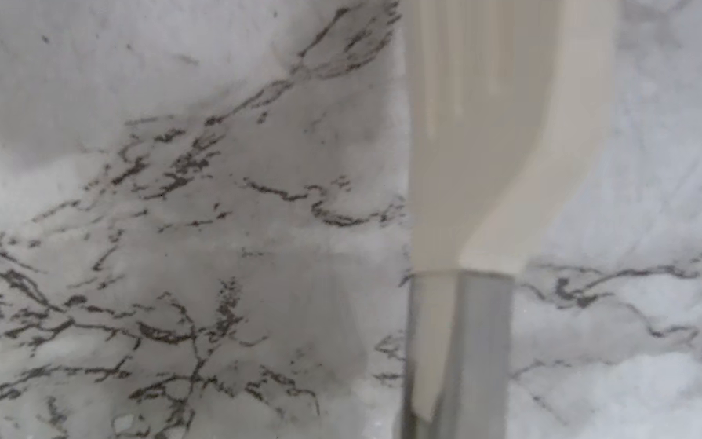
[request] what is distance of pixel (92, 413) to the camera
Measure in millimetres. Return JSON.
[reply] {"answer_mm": 99}
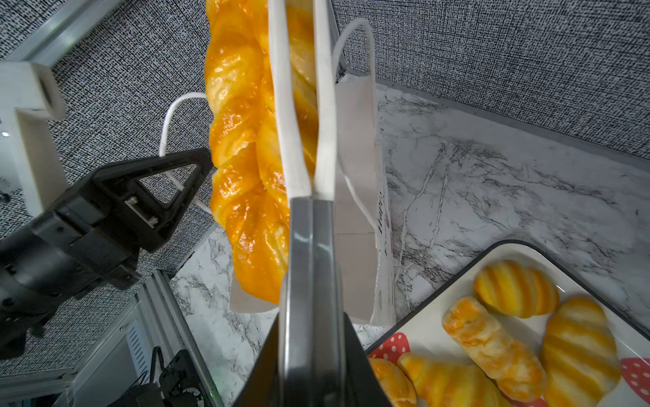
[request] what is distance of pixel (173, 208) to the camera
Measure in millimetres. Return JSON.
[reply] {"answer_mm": 185}
